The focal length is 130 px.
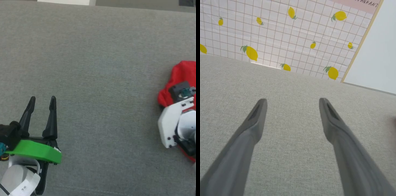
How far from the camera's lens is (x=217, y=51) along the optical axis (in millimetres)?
851

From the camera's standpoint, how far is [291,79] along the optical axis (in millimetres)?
378

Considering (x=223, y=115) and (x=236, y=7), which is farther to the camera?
(x=236, y=7)

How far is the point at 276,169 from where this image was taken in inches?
6.83

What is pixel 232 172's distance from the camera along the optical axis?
0.186ft

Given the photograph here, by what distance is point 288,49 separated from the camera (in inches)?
33.64

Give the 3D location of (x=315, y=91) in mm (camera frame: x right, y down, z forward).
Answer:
(44, -17, 350)

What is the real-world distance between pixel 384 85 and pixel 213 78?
132.2cm

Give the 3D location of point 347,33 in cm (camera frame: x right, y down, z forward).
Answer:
(29.9, -39.7, 81.0)

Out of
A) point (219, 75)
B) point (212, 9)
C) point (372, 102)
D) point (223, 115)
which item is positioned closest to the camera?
point (223, 115)

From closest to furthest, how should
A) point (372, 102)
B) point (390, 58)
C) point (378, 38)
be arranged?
1. point (372, 102)
2. point (378, 38)
3. point (390, 58)

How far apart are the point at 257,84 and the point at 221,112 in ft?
0.373

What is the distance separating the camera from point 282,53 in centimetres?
87.3

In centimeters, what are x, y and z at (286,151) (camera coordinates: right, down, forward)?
(-1.7, 7.8, 19.5)

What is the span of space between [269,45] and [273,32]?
0.288ft

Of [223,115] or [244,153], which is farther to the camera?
[223,115]

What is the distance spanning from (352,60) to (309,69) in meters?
0.295

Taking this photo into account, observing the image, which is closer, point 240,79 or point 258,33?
point 240,79

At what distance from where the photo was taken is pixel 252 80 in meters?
0.317

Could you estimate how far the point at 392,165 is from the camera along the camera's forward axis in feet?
0.748

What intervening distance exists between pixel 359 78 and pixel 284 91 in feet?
3.330

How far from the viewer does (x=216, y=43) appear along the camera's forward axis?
0.819 m

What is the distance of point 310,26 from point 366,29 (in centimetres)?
34.3
